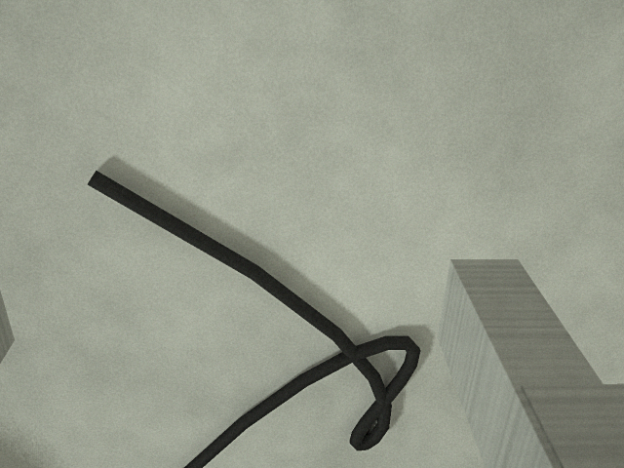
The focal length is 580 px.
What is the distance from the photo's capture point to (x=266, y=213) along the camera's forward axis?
0.574ft

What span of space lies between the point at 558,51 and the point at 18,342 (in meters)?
0.191

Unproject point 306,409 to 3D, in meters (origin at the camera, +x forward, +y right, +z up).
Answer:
(0.215, -0.002, -0.065)

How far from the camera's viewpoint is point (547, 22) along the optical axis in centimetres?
15.2

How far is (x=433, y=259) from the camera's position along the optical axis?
0.186m

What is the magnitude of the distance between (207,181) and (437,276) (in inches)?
3.16

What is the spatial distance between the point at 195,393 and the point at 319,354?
48 mm

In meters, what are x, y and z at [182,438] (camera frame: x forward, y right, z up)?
(0.219, -0.049, -0.078)

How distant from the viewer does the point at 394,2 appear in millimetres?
148

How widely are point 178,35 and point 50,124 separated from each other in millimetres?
44

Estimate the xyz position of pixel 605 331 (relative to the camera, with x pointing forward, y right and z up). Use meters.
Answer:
(0.204, 0.103, -0.034)

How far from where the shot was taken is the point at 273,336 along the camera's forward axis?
198 mm

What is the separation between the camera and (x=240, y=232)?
0.178 meters

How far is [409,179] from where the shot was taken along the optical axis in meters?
0.172

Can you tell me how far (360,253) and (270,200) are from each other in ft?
0.112

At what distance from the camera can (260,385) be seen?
208 millimetres

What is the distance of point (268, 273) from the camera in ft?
0.603
